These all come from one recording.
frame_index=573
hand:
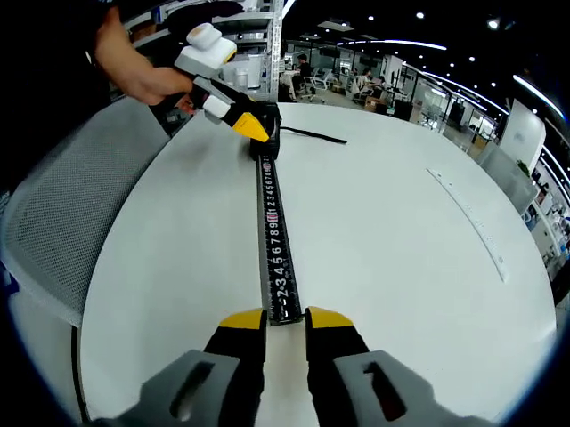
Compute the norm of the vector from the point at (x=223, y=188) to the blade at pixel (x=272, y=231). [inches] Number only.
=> 4.2
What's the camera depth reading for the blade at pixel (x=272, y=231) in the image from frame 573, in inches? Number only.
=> 6.8
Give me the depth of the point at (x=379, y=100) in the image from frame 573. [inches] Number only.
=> 140.2
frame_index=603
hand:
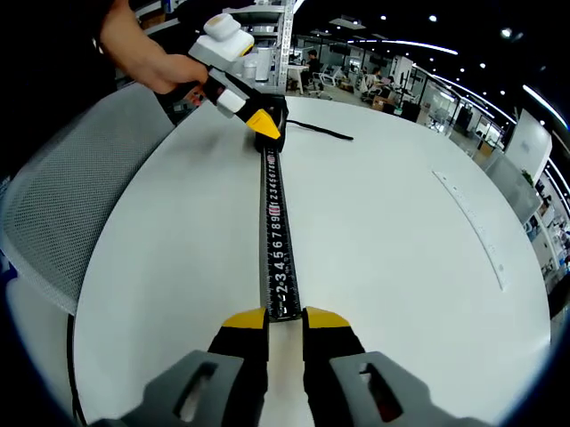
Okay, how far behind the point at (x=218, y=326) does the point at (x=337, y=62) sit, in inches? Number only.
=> 149.8
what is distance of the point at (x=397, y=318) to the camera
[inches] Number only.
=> 5.1
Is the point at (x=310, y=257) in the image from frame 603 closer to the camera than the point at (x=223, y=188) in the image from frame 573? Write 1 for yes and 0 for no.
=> 1
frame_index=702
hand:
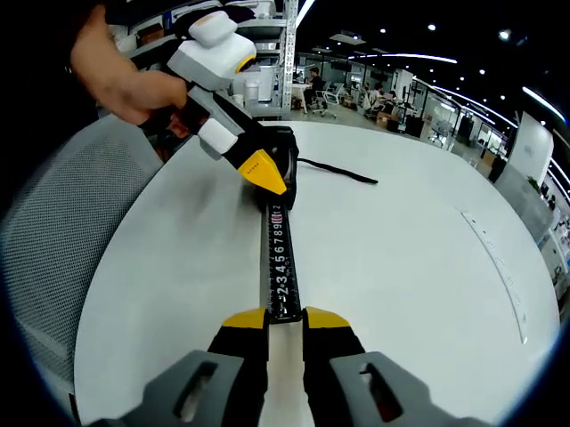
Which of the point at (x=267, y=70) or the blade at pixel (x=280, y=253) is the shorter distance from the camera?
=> blade at pixel (x=280, y=253)
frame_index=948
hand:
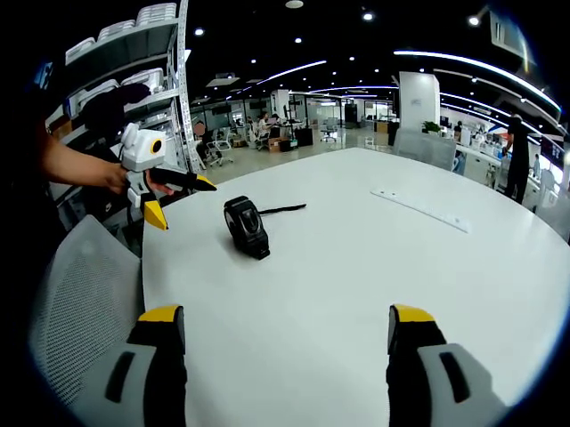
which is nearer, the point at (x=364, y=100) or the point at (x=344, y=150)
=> point at (x=344, y=150)
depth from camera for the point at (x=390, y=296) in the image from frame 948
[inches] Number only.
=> 8.3
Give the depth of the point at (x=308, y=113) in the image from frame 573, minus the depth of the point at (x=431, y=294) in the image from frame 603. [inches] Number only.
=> 13.9
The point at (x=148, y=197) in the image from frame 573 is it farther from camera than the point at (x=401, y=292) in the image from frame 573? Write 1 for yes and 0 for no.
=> 1
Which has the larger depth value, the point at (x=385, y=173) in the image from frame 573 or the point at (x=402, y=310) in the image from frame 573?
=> point at (x=385, y=173) in the image from frame 573
